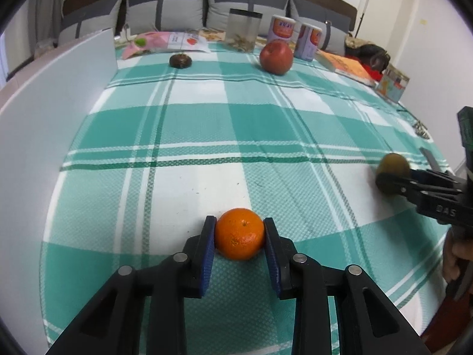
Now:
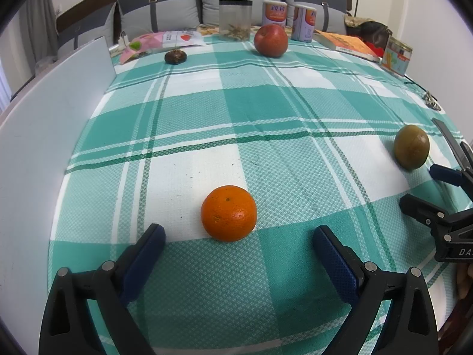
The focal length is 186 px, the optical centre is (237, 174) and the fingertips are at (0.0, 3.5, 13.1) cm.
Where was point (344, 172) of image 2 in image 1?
[337, 198]
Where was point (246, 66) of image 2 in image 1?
[250, 82]
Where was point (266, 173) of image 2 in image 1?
[269, 195]
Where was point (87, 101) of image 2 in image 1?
[87, 95]
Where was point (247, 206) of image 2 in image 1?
[259, 230]
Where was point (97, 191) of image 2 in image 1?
[97, 195]
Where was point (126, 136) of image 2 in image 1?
[129, 140]
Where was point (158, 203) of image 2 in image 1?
[164, 216]
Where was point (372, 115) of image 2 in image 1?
[365, 143]
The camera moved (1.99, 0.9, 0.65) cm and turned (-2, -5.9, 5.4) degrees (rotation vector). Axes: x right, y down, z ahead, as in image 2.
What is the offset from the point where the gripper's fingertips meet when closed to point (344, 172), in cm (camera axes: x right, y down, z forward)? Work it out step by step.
In image 1: (337, 198)
Lens distortion: large, but it mostly cancels out here
Corrected for the turn = (337, 198) rotated by (2, 5.9, -5.4) degrees = (365, 182)
Shift in x = 365 - 344 = 21 px
Pixels from centre = 365 - 237 = 128 px
Depth = (focal length × move right - pixels from centre × move ahead) / shift = (186 × 1.99 - 128 × 0.65) / 21 = (370.14 - 83.2) / 21 = 286.94 / 21 = 13.7 cm
Right of the camera ≈ 8.9 cm
Down from the camera ≈ -0.2 cm
From the fingertips = (right, down, depth) - fingertips = (8.9, -0.2, 13.7) - (0.0, 3.5, 13.1) = (8.9, -3.7, 0.6) cm
Between the fingers? no
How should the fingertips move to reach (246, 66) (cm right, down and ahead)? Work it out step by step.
In image 1: (250, 82)
Lens distortion: too large to triangulate
Depth by eye ≈ 26.1 cm
Right of the camera ≈ 1.3 cm
Down from the camera ≈ -17.2 cm
From the fingertips = (right, down, depth) - fingertips = (1.3, -17.2, 26.1) - (0.0, 3.5, 13.1) = (1.3, -20.7, 13.0) cm
Between the fingers? no
